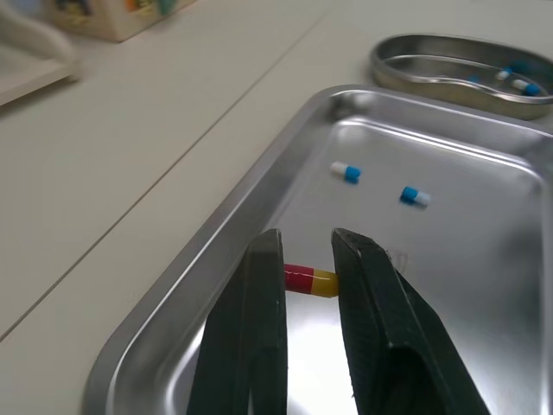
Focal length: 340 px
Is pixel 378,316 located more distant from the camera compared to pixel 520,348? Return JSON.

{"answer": false}

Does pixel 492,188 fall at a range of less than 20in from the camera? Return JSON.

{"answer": true}

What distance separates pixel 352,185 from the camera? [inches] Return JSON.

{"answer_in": 9.7}

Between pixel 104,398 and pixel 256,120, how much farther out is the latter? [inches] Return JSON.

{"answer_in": 6.8}

